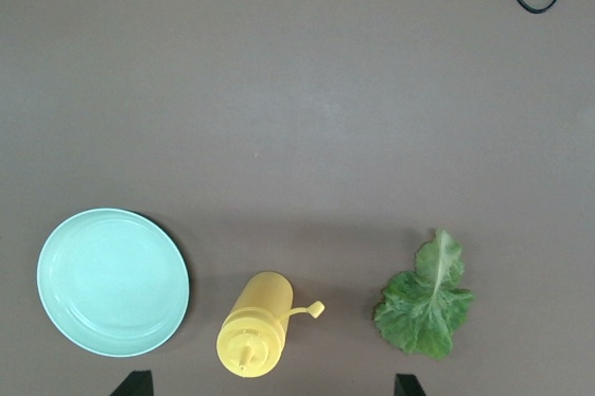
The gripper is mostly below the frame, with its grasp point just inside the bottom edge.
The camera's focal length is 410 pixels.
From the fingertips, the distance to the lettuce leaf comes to 15.5 inches.
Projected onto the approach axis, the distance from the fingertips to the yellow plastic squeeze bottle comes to 7.8 inches.
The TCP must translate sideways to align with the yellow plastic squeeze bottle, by 1.4 inches left.
